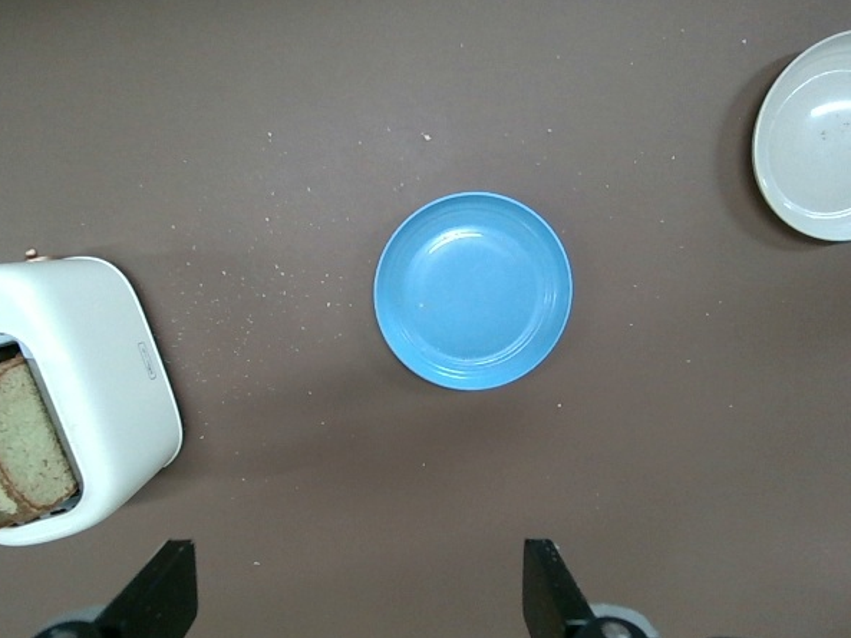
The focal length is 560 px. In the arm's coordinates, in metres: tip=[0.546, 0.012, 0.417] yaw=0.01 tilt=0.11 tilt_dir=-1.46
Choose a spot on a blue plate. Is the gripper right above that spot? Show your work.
Blue plate: pixel (472, 291)
Where the gripper would land: (381, 327)
Offset right in the image ≈ 0.094 m
Offset up in the image ≈ 0.032 m
Image right, in the arm's axes = (cos(yaw), sin(yaw)) = (cos(0.01), sin(0.01)) = (1.000, 0.010)
Image up, in the arm's axes = (-sin(yaw), cos(yaw)) = (-0.010, 1.000)
Move = offset right × image right + offset up × image up = 0.094 × (1.000, 0.010) + 0.032 × (-0.010, 1.000) = (0.094, 0.033) m
Target = tip + move = (0.546, 0.012) + (0.094, 0.033) = (0.640, 0.045) m
Length of the move = √(0.094² + 0.033²) = 0.100 m
Lined up (within 0.02 m)? 0.100 ≥ 0.02, so no
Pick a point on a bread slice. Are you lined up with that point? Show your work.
Bread slice: pixel (5, 429)
Where the gripper would land: (381, 327)
Offset right in the image ≈ -0.255 m
Offset up in the image ≈ -0.032 m
Image right, in the arm's axes = (cos(yaw), sin(yaw)) = (cos(0.01), sin(0.01)) = (1.000, 0.010)
Image up, in the arm's axes = (-sin(yaw), cos(yaw)) = (-0.010, 1.000)
Move = offset right × image right + offset up × image up = -0.255 × (1.000, 0.010) + (-0.032) × (-0.010, 1.000) = (-0.255, -0.035) m
Target = tip + move = (0.546, 0.012) + (-0.255, -0.035) = (0.291, -0.023) m
Length of the move = √((-0.255)² + (-0.035)²) = 0.257 m
Lined up (within 0.02 m)? 0.257 ≥ 0.02, so no
